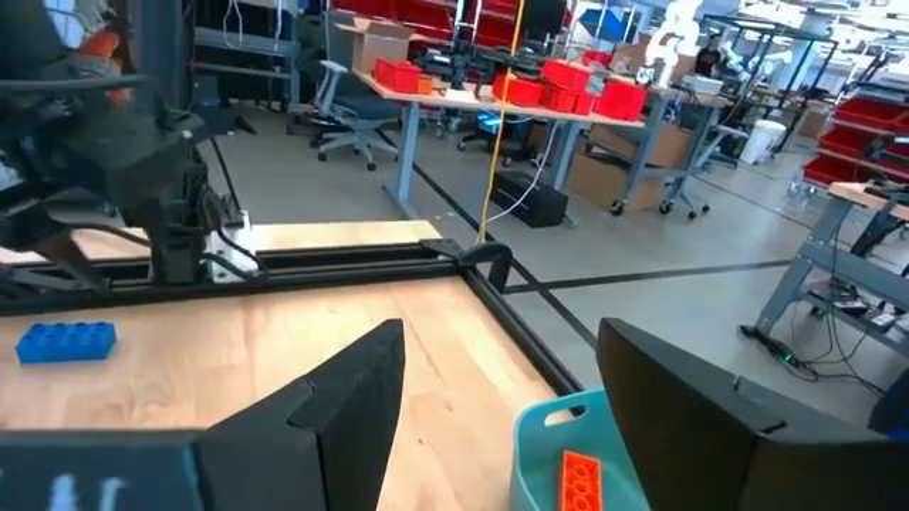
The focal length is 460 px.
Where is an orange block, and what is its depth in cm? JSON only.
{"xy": [578, 484], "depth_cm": 37.1}
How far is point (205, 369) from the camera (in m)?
0.436
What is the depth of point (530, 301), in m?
2.230
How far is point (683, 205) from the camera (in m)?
4.106
